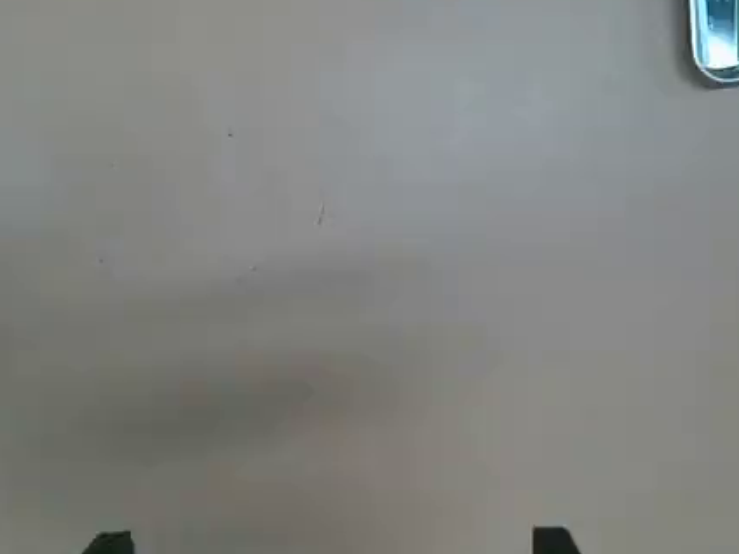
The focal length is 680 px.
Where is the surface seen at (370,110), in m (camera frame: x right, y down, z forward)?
(0.001, -0.135, 0.552)

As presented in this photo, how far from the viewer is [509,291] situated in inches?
22.32

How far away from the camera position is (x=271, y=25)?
0.546 metres

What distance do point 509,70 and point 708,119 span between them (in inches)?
6.52

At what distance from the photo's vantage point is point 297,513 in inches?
23.60

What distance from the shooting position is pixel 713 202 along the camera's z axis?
551 millimetres

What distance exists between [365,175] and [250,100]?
0.365 feet

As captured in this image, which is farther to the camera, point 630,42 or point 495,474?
point 495,474

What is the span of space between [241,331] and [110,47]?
0.255m

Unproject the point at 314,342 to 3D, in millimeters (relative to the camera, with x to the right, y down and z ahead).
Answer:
(-47, 56, 579)

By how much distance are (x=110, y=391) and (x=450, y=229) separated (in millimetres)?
327

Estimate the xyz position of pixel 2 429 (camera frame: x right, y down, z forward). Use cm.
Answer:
(-32.8, 13.6, 59.9)

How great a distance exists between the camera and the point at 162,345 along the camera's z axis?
58.4 cm

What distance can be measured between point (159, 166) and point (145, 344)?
0.153m

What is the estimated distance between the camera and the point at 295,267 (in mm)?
571

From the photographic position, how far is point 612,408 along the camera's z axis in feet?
1.892

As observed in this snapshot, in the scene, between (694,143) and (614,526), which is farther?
(614,526)

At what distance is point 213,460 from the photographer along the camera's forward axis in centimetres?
59.6

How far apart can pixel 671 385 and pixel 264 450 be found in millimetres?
359

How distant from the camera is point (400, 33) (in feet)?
1.782

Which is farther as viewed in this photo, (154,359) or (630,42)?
(154,359)
